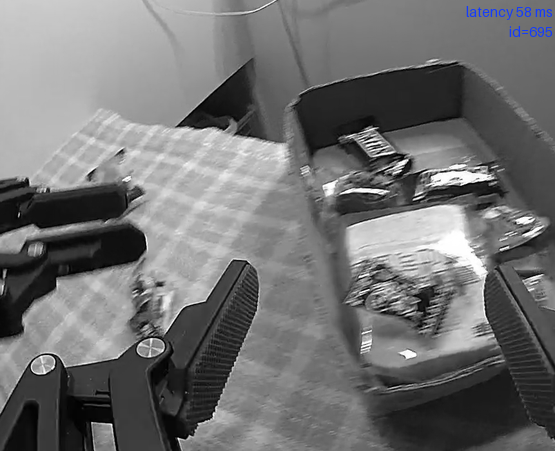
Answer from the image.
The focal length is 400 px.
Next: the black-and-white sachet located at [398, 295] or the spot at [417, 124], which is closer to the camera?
black-and-white sachet located at [398, 295]
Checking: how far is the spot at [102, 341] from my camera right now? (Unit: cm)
28.5
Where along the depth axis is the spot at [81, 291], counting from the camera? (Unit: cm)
32.4
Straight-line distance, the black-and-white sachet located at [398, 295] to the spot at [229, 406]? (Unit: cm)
12.9
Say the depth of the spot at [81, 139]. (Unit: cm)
49.7
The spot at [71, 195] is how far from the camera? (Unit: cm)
17.4
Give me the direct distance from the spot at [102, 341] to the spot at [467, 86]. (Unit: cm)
37.9
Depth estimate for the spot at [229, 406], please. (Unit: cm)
23.2
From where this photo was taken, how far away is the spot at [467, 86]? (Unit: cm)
31.1
